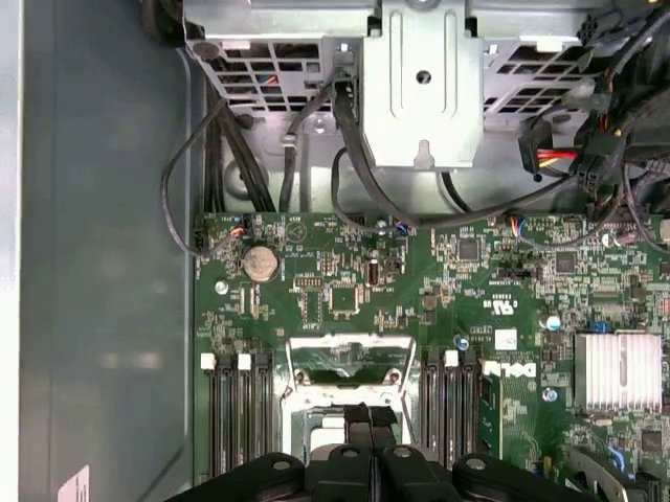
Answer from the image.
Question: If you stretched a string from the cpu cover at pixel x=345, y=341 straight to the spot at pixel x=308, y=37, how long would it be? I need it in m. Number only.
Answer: 0.160

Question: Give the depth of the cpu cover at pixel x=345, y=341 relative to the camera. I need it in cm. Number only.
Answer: 24.5

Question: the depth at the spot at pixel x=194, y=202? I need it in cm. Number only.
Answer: 24.7

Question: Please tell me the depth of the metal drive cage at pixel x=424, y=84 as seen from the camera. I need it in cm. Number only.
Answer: 16.5

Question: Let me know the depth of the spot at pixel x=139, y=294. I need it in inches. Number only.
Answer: 7.2

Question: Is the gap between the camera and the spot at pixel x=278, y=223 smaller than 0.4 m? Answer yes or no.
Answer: yes

